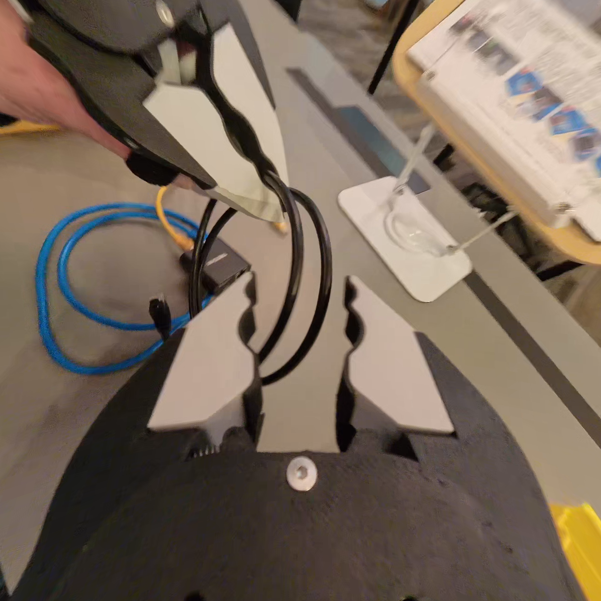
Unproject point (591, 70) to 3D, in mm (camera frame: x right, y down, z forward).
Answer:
(274, -217, 238)

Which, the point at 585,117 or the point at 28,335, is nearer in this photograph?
the point at 28,335

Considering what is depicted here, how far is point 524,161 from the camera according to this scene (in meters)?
0.247

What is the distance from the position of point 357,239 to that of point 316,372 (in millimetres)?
216

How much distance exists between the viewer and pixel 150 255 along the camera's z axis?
28.1 cm

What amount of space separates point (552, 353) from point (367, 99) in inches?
25.25

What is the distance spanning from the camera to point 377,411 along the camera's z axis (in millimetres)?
66

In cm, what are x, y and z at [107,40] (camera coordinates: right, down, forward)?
(-6.8, -9.2, 8.9)

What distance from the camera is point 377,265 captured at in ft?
1.243

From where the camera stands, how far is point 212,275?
25.2 centimetres

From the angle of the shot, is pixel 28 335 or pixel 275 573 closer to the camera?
pixel 275 573

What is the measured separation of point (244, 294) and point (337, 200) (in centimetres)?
35.1

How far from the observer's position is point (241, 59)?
0.128 metres

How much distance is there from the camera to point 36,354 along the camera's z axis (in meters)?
0.215

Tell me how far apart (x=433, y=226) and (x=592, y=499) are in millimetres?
430

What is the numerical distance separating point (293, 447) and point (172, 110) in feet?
0.878

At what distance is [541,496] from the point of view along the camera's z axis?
0.165 feet

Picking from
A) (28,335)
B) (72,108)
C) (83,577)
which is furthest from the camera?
(28,335)

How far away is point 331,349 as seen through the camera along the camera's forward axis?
30.0 centimetres

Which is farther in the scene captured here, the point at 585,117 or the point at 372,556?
the point at 585,117

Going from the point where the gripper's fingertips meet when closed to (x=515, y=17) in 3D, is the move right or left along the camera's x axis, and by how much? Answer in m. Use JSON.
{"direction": "right", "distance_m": 0.219}

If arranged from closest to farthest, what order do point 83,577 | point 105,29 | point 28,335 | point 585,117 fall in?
point 83,577 < point 105,29 < point 28,335 < point 585,117

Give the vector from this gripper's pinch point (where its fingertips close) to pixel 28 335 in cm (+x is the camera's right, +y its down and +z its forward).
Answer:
(-23.6, 4.5, 6.6)

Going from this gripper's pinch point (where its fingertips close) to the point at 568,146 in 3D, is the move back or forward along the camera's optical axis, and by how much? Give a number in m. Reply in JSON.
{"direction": "forward", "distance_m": 0.090}

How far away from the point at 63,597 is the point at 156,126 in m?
0.139

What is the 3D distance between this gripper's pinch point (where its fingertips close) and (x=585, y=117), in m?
0.326

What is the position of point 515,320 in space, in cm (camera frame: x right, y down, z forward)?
(35.9, 3.4, 42.1)
